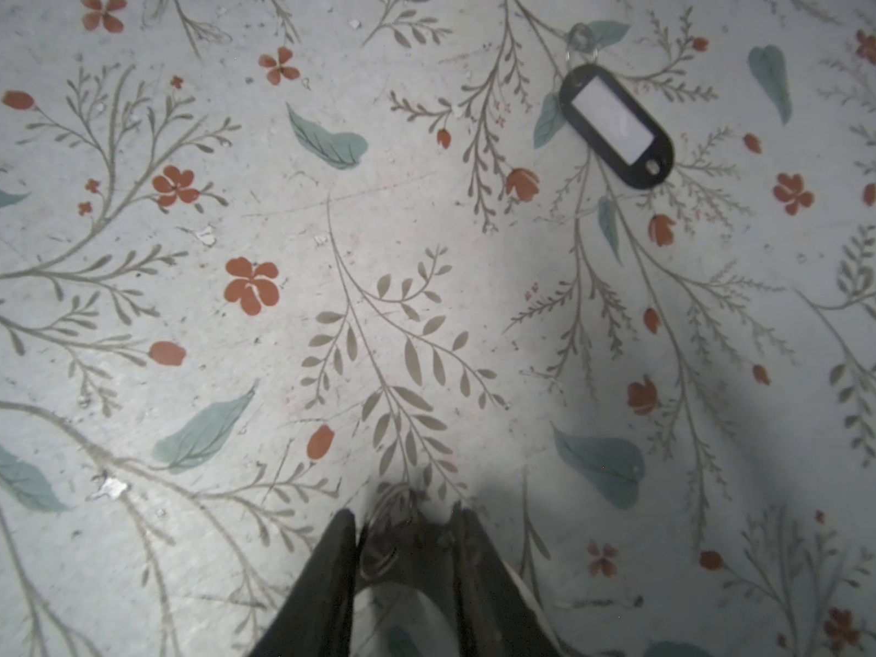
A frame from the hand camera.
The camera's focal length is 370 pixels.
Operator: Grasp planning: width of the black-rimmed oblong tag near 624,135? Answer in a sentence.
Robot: Side to side, the width of the black-rimmed oblong tag near 624,135 is about 2.3 cm.
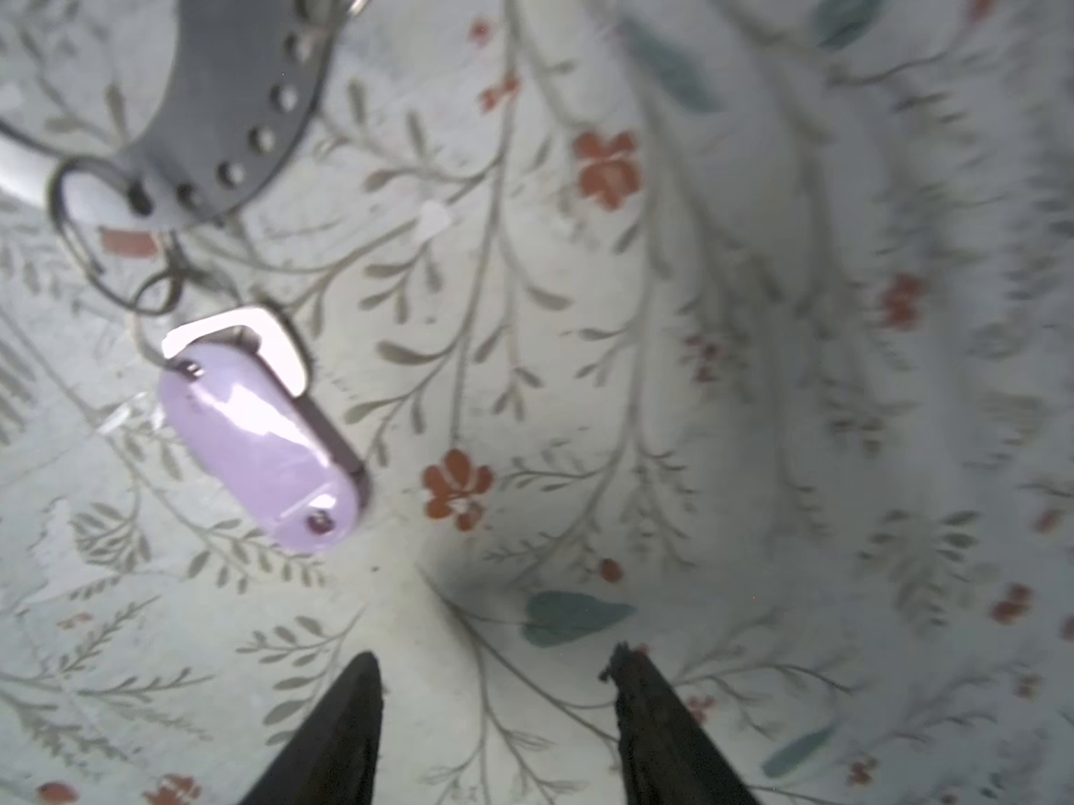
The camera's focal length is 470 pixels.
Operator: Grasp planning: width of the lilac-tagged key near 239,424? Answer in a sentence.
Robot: Side to side, the width of the lilac-tagged key near 239,424 is about 2.1 cm.
